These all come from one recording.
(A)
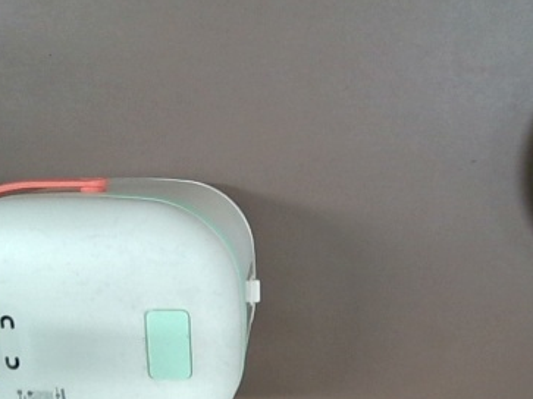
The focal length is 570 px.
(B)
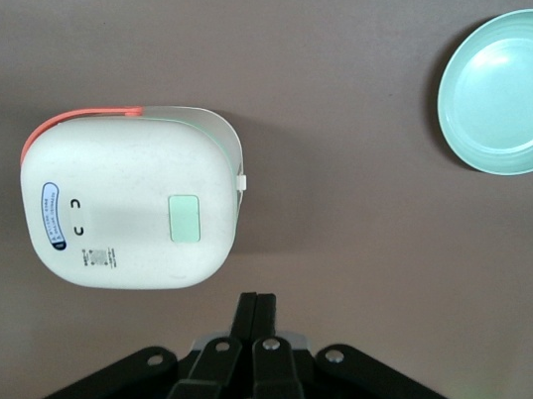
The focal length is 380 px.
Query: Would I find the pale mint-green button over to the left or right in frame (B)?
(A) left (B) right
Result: (A)
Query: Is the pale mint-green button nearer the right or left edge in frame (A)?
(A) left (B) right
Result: (A)
